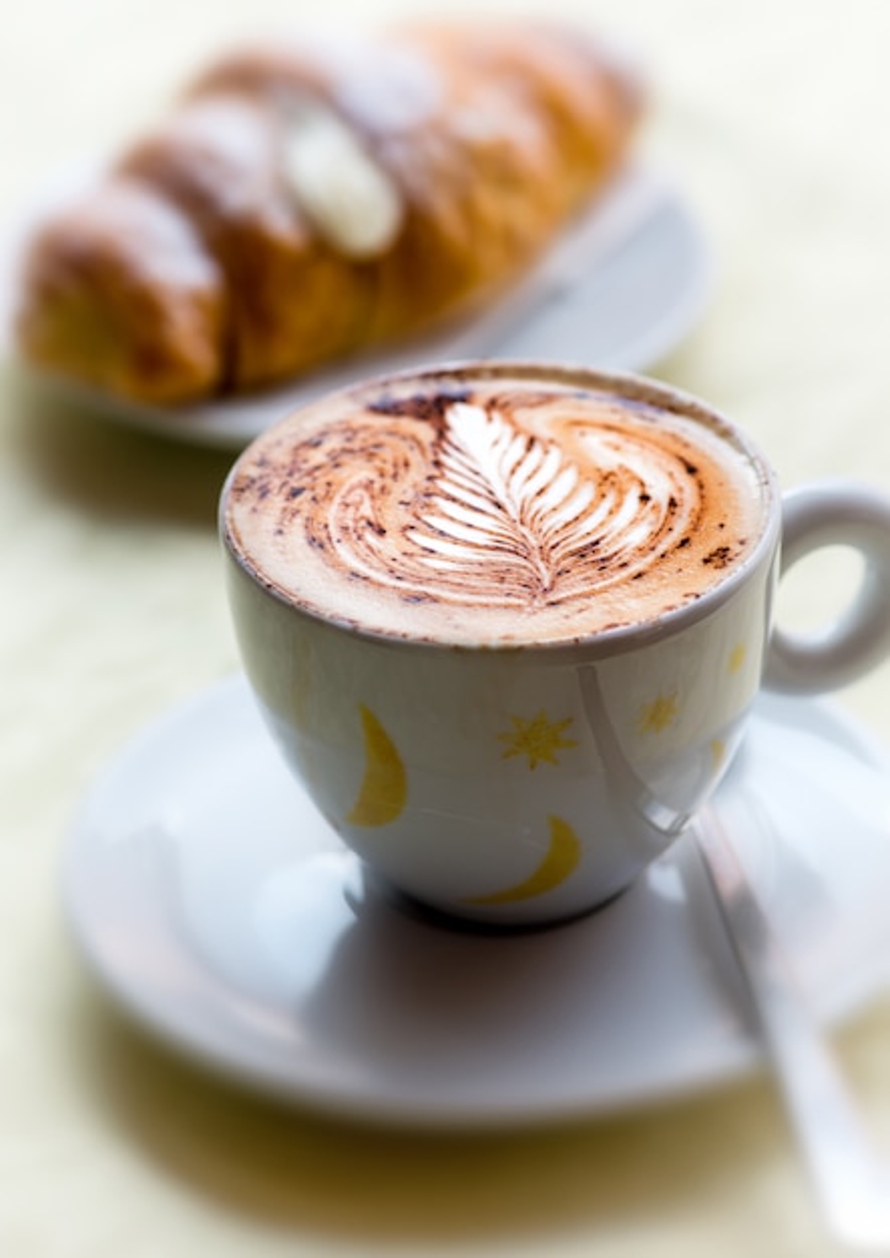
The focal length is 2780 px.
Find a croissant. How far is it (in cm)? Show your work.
Location: (324, 205)
Edges: (17, 332), (631, 79)
Size in pixels = √((631 - 17)² + (332 - 79)²) = 664 px
True size ≈ 14.5 cm
Distance = focal length × true size / size in pixels = 2780 × 14.5 / 664 = 60.7 cm
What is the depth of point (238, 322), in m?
0.589
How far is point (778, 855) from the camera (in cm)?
43.2
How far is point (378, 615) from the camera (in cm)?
40.2
